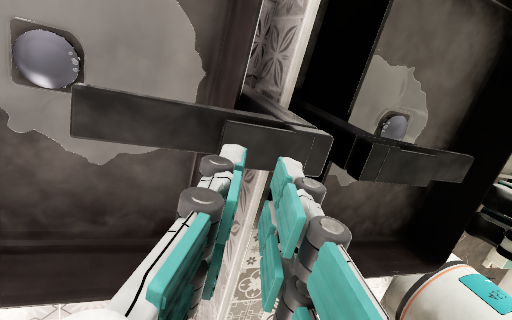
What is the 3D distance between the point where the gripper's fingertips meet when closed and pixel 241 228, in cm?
31.7

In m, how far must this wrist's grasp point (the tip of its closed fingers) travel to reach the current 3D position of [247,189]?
0.300

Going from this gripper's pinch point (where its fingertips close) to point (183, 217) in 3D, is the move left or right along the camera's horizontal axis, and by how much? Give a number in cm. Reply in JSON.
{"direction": "left", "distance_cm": 2.1}

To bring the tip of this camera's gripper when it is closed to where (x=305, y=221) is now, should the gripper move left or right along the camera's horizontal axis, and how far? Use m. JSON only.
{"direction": "right", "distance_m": 0.021}

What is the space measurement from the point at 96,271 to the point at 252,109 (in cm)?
31.7

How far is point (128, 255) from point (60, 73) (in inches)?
10.78

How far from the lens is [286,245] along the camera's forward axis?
0.105 meters

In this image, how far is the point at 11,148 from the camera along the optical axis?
1.178ft

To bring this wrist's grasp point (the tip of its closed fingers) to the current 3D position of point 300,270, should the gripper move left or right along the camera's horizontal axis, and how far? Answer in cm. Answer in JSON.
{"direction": "right", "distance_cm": 1.7}

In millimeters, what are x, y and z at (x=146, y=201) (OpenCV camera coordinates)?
(-172, 65, 450)

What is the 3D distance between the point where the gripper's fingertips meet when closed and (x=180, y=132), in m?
0.104

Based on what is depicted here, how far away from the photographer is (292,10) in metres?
0.372

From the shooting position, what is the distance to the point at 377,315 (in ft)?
0.218

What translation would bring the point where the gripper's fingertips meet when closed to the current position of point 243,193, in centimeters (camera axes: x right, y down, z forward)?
(-1.8, 3.0, 31.2)

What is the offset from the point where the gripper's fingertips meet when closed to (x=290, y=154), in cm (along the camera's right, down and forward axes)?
(3.0, -2.8, 8.7)

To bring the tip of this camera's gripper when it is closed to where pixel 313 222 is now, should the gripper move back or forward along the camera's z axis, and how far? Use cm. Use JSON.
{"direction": "back", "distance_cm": 5.0}

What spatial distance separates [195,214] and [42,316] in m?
0.612

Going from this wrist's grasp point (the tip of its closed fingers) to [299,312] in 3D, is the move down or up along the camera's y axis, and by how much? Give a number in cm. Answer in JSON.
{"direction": "down", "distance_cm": 2.8}

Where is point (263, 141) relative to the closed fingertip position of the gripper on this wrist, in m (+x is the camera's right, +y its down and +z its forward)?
(0.008, -0.038, 0.074)

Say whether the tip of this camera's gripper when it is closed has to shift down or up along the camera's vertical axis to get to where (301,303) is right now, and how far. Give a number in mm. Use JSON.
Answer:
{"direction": "down", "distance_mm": 27}
